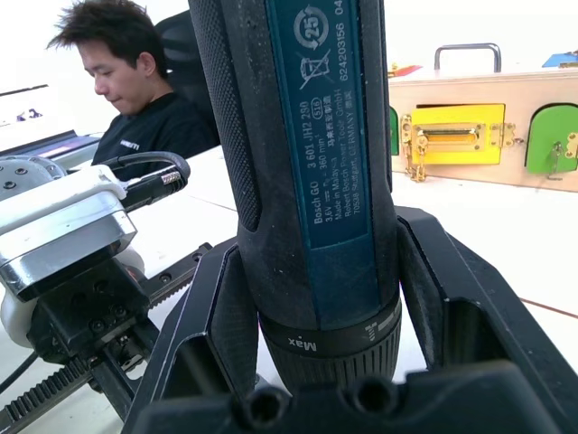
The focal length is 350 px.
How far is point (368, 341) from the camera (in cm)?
8.2
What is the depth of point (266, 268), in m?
0.076
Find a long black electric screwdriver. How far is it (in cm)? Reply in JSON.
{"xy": [295, 70], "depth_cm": 6.0}
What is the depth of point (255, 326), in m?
0.087
